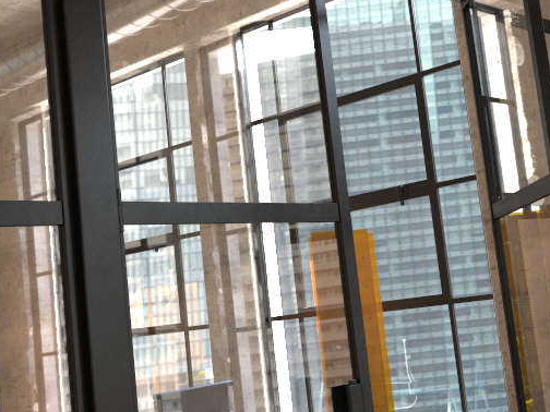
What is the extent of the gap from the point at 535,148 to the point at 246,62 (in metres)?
0.85

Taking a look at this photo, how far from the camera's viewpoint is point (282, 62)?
2645 mm

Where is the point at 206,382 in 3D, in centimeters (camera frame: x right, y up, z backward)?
(-16, -41, -229)

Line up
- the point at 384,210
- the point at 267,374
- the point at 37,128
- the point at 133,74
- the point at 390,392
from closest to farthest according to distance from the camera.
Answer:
the point at 37,128
the point at 133,74
the point at 267,374
the point at 390,392
the point at 384,210

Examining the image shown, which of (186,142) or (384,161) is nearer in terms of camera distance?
(186,142)

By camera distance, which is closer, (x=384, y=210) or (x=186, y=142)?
(x=186, y=142)

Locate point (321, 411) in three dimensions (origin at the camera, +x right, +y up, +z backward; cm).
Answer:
(12, -53, -254)

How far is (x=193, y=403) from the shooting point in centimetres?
225

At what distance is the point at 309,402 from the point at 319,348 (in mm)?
145

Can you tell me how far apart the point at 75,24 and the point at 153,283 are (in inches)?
23.7

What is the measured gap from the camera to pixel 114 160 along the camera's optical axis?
7.08ft

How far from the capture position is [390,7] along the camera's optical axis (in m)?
5.42

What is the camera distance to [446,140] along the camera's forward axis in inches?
203

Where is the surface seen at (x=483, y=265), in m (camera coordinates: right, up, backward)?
(1.08, -0.31, -4.98)

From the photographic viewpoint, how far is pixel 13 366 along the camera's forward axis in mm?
1960

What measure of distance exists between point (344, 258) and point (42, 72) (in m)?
1.00

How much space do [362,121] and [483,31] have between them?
245 centimetres

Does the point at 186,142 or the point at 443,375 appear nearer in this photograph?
the point at 186,142

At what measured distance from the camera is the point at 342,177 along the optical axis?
273 centimetres

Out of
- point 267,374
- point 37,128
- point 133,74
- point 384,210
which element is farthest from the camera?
point 384,210

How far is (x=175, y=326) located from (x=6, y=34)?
0.74 metres

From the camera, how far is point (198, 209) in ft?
7.67

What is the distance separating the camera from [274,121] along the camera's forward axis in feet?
8.48
